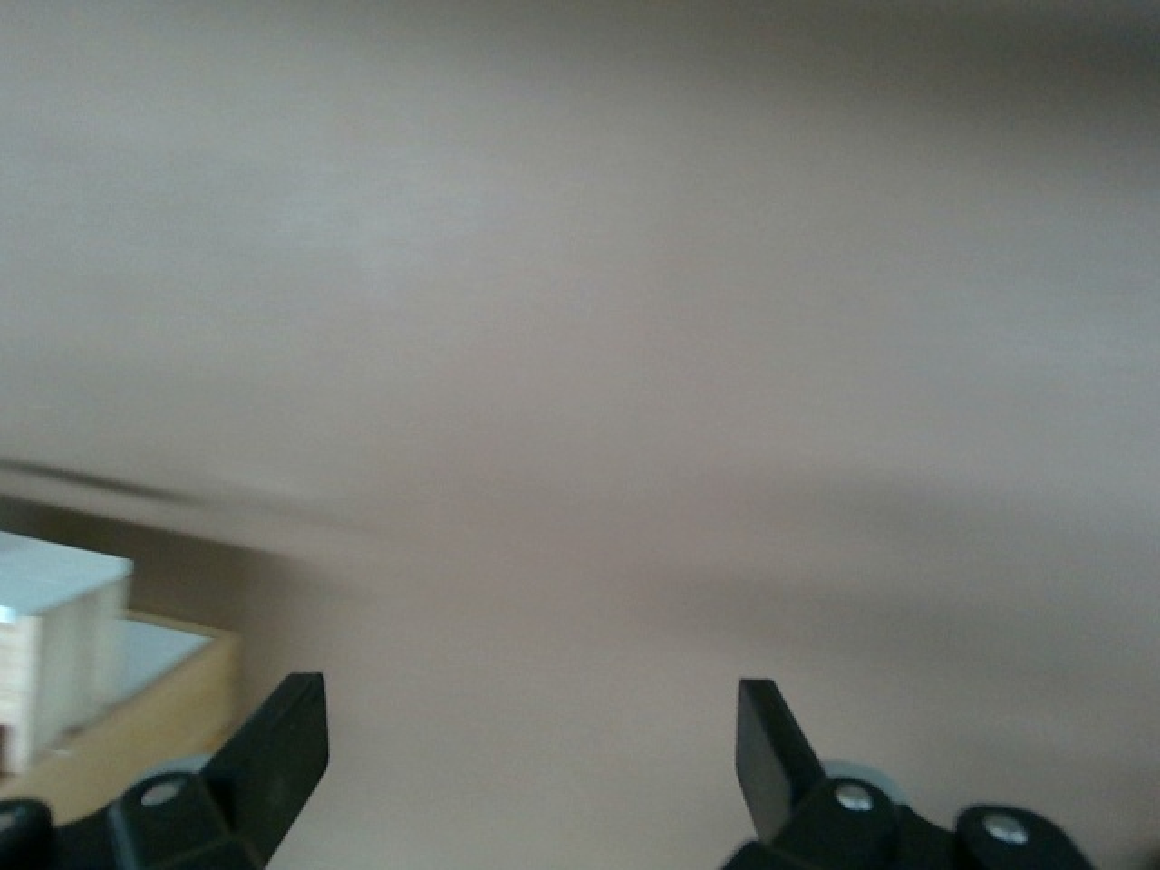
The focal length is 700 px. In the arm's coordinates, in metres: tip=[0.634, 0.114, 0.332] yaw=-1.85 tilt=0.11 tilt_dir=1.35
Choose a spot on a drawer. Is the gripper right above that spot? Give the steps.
Drawer: at (62, 624)
Spot straight below the gripper: (618, 464)
Offset right in the picture ≈ -0.299 m
Offset up in the picture ≈ -0.067 m
Picture right, in the arm's axes = (cos(yaw), sin(yaw)) = (cos(-1.85), sin(-1.85)) = (-0.276, -0.961)
Picture up, in the arm's axes = (-sin(yaw), cos(yaw)) = (0.961, -0.276)
Move = offset right × picture right + offset up × picture up = -0.299 × (-0.276, -0.961) + (-0.067) × (0.961, -0.276) = (0.018, 0.306) m
New position = tip + move = (0.634, 0.114) + (0.018, 0.306) = (0.652, 0.420) m
Distance to move = √(0.018² + 0.306²) = 0.307 m
Lined up (within 0.02 m)? 0.307 ≥ 0.02, so no
